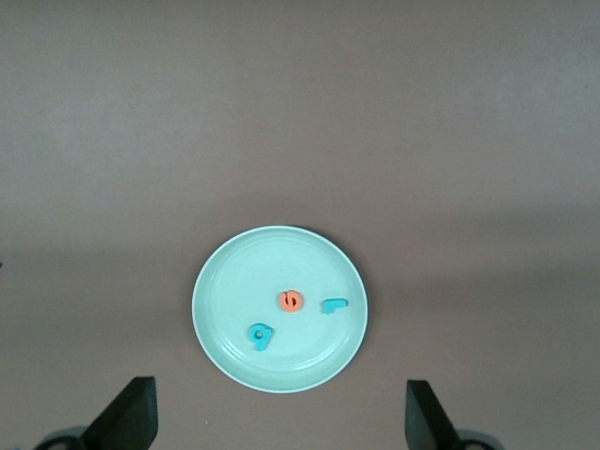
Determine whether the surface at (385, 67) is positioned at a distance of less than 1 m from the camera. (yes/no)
Yes.
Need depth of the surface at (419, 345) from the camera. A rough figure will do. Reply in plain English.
Roughly 0.50 m.
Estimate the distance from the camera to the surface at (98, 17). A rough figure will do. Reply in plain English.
That's 0.46 m.
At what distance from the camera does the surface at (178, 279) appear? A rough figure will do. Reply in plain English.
That's 0.51 m.
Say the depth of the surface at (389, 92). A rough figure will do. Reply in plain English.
0.45 m, roughly.
